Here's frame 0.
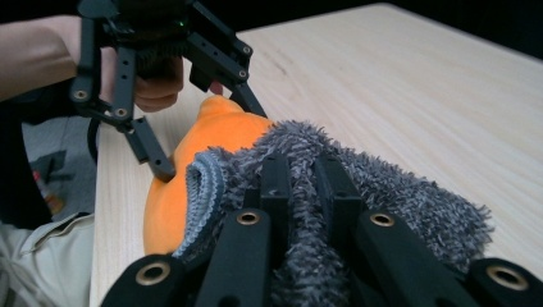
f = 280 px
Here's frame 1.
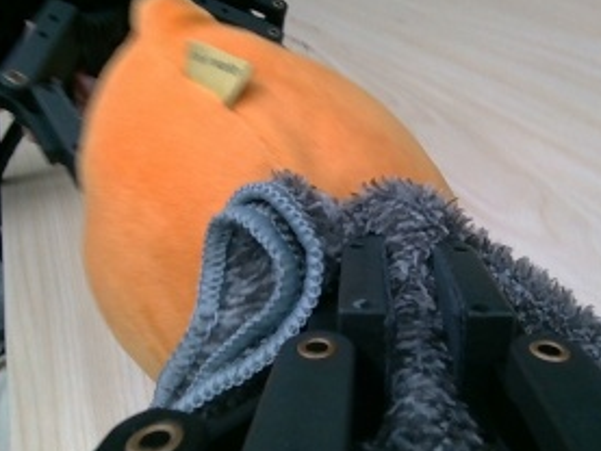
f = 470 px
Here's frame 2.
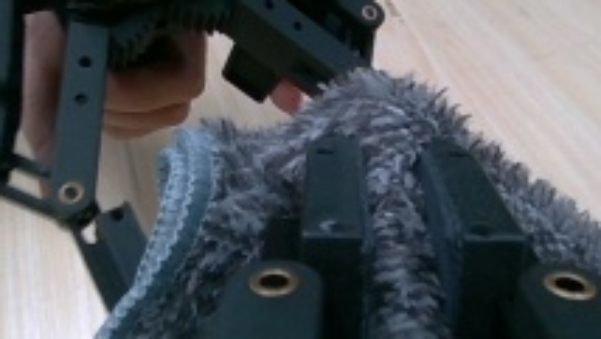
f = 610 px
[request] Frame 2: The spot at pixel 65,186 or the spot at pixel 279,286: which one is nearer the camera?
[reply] The spot at pixel 279,286 is closest.
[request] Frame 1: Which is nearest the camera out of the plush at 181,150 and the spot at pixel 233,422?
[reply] The spot at pixel 233,422 is the nearer one.
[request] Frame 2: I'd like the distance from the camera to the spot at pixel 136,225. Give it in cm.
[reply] Roughly 14.7 centimeters from the viewpoint.
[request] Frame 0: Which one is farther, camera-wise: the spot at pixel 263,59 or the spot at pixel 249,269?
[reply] The spot at pixel 263,59 sits farther back.
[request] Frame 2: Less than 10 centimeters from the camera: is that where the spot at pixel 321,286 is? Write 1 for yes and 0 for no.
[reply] 1
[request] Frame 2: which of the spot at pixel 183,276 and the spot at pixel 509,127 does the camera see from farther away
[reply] Farther: the spot at pixel 509,127
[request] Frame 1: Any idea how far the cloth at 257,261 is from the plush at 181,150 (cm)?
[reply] Around 5.7 centimeters.
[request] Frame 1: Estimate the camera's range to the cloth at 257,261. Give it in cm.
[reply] It's roughly 9.7 centimeters from the lens.
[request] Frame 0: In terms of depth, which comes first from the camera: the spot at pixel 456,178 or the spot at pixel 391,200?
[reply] The spot at pixel 391,200 is closest.
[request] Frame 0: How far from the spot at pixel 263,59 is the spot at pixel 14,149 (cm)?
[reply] 38.6 centimeters
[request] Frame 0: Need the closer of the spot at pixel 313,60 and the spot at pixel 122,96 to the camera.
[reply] The spot at pixel 122,96 is closest.
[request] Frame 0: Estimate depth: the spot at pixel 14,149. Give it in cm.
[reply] The depth is 39.0 centimeters.
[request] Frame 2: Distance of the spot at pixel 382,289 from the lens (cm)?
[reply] Around 8.3 centimeters.
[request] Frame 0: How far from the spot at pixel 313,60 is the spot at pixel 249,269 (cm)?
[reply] It's about 43.8 centimeters.
